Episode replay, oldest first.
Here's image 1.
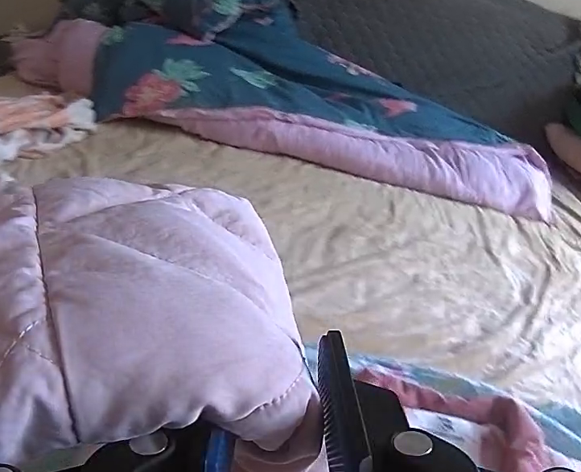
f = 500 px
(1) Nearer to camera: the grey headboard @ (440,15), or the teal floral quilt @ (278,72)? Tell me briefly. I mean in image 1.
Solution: the teal floral quilt
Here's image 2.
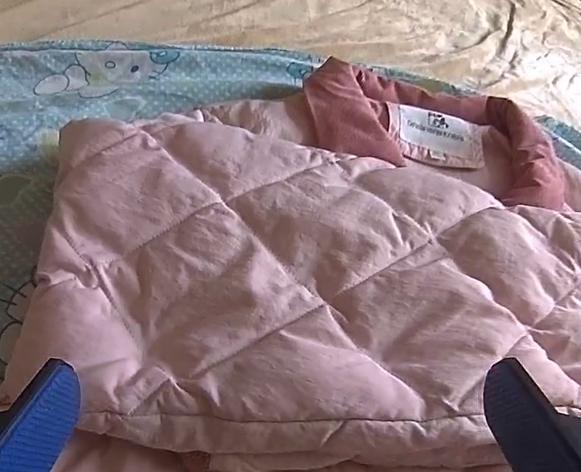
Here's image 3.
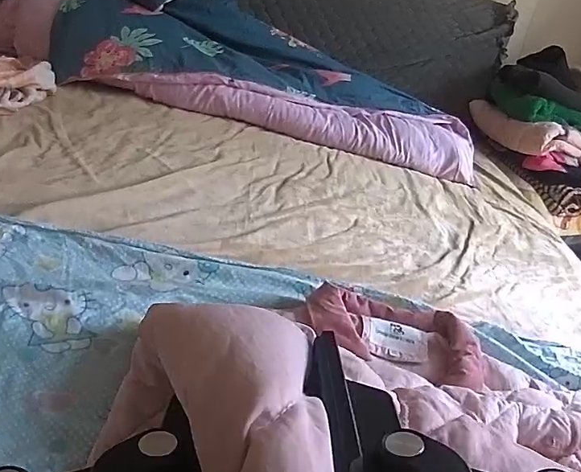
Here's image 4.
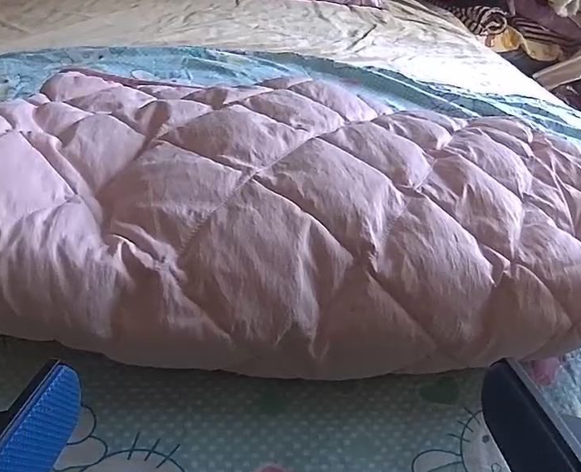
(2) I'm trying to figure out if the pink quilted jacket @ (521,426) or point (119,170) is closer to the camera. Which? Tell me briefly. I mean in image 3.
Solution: That would be the pink quilted jacket @ (521,426).
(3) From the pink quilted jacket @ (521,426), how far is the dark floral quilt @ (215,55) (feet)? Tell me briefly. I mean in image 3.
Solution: I'd say 3.7 feet.
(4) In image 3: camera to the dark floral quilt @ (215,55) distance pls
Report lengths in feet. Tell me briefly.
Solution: 4.1 feet from the camera.
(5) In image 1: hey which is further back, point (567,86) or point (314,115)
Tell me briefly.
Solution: Probably point (567,86).
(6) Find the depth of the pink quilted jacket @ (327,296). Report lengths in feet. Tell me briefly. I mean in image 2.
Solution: Around 0.7 feet.
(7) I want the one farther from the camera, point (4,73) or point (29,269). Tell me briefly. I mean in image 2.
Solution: Point (4,73) lies farther out.
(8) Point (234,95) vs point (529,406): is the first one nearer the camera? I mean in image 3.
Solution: Nope.
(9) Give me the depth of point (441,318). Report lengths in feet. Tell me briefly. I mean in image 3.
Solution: The camera is 2.1 feet from point (441,318).
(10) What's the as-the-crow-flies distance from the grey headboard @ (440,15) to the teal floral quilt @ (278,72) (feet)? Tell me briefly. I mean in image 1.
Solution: ~2.8 feet
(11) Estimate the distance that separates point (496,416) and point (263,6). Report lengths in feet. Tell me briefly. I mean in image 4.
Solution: I'd say 4.1 feet.
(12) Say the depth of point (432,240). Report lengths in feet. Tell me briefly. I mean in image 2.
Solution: Point (432,240) sits about 0.8 feet away.
